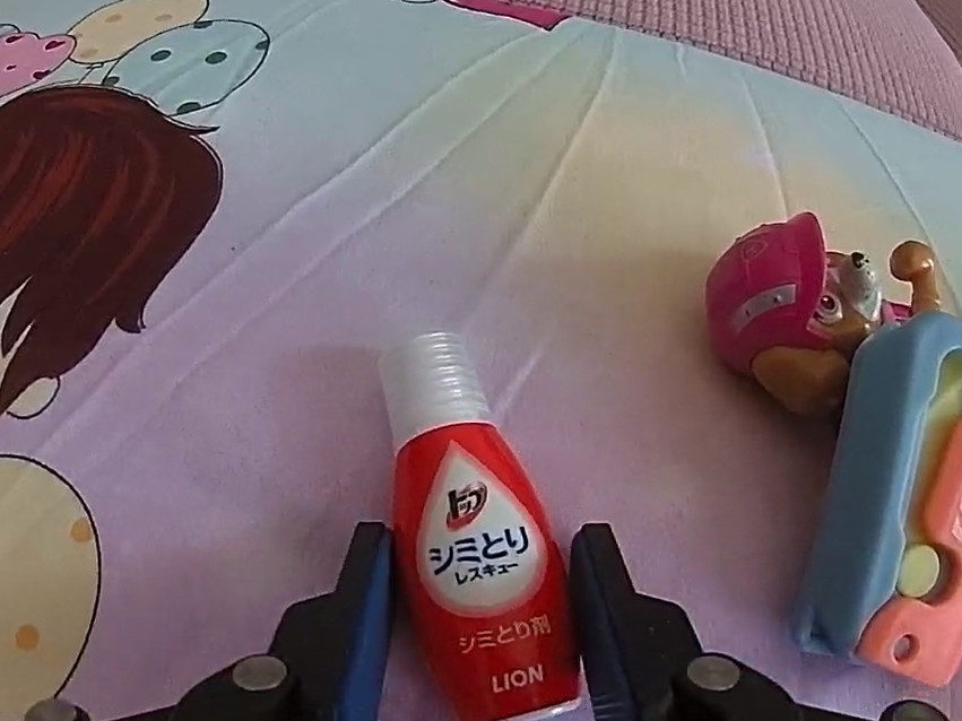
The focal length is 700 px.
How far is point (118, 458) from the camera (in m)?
0.130
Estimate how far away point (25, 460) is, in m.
0.127
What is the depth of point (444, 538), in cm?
11.2
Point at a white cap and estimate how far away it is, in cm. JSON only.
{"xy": [432, 382], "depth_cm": 12.9}
